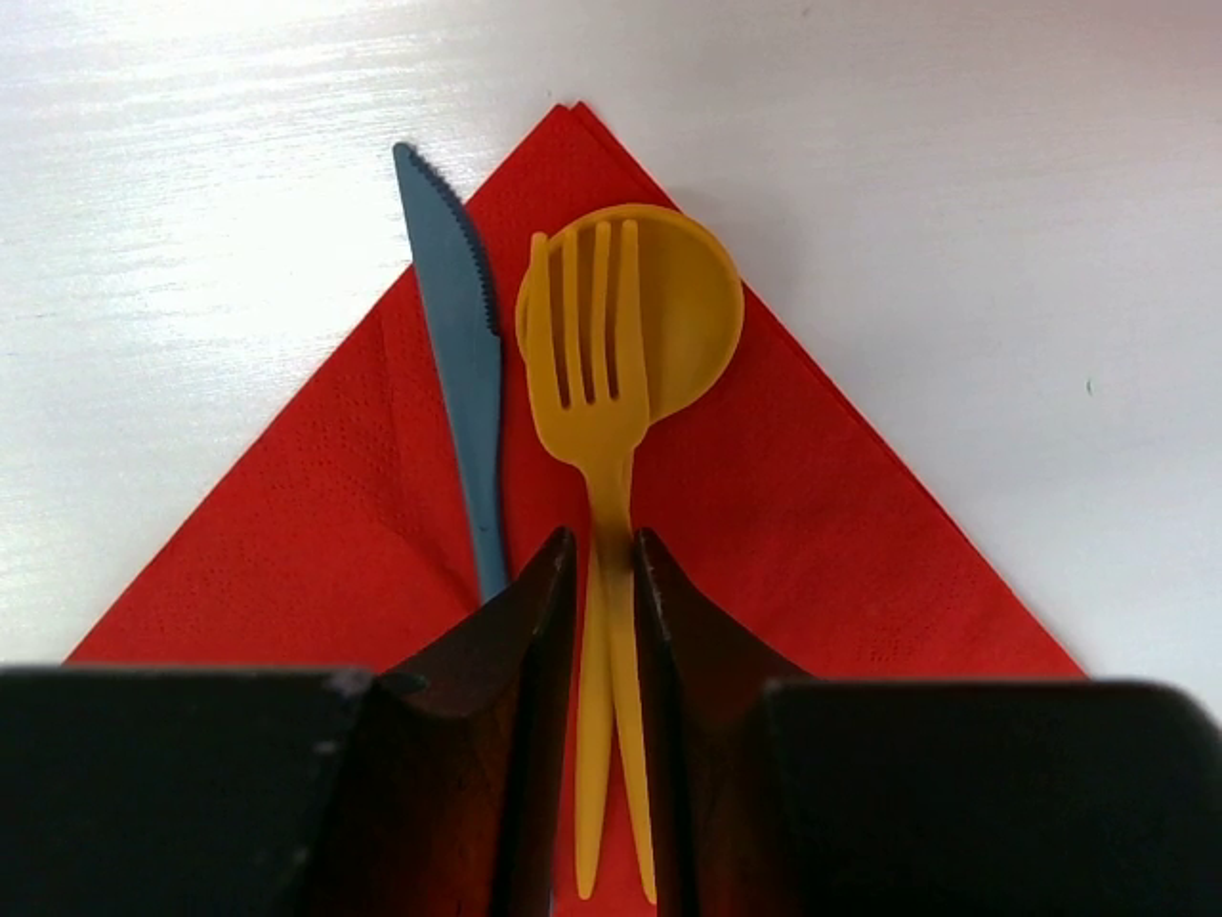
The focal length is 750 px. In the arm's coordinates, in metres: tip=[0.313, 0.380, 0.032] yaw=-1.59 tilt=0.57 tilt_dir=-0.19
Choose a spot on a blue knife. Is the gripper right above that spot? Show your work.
Blue knife: at (447, 249)
Spot straight below the gripper: (598, 541)
Offset right in the picture ≈ -0.028 m
Offset up in the picture ≈ 0.056 m
Picture right, in the arm's axes = (cos(yaw), sin(yaw)) = (cos(-1.59), sin(-1.59)) = (-0.019, -1.000)
Picture up, in the arm's axes = (-sin(yaw), cos(yaw)) = (1.000, -0.019)
Move = offset right · picture right + offset up · picture up = -0.028 · (-0.019, -1.000) + 0.056 · (1.000, -0.019) = (0.057, 0.027) m
Target = tip + move = (0.313, 0.380) + (0.057, 0.027) = (0.370, 0.407) m
Distance to move = √(0.057² + 0.027²) = 0.063 m
Lined up (within 0.02 m)? 0.063 ≥ 0.02, so no
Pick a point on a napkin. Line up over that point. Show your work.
Napkin: at (325, 553)
Spot straight below the gripper: (598, 541)
Offset right in the picture ≈ -0.058 m
Offset up in the picture ≈ -0.005 m
Picture right, in the arm's axes = (cos(yaw), sin(yaw)) = (cos(-1.59), sin(-1.59)) = (-0.019, -1.000)
Picture up, in the arm's axes = (-sin(yaw), cos(yaw)) = (1.000, -0.019)
Move = offset right · picture right + offset up · picture up = -0.058 · (-0.019, -1.000) + (-0.005) · (1.000, -0.019) = (-0.004, 0.058) m
Target = tip + move = (0.313, 0.380) + (-0.004, 0.058) = (0.309, 0.438) m
Distance to move = √((-0.004)² + 0.058²) = 0.058 m
Lined up before the move (within 0.02 m)? 0.058 ≥ 0.02, so no
